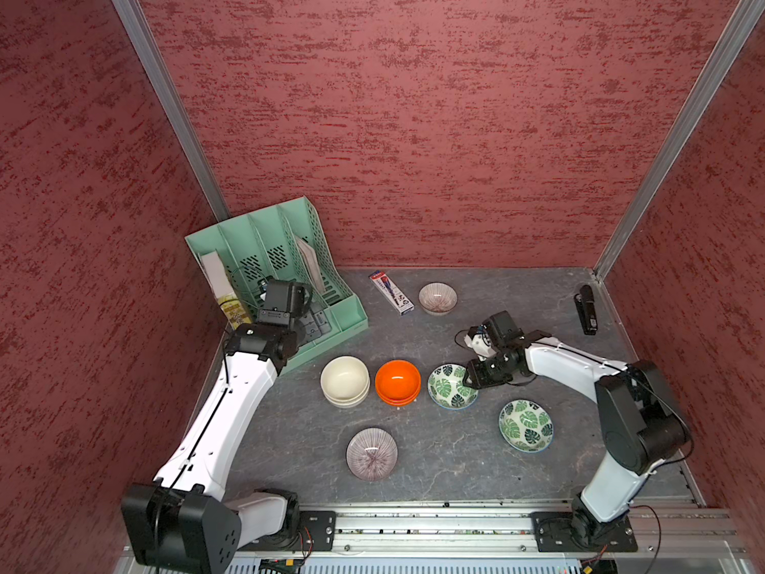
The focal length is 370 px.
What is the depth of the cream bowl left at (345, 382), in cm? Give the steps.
Actual size ≈ 13.1 cm
Edge pixels: (345, 354), (345, 410)
Apparent size = 410 - 354 = 56 px
Depth = focal length * actual size / apparent size = 370 * 13.1 / 56 = 86.6 cm
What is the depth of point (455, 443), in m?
0.87
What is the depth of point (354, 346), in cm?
104.5
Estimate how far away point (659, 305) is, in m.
0.99
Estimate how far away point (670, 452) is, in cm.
49.3
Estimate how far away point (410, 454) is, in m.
0.86
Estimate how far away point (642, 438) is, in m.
0.48
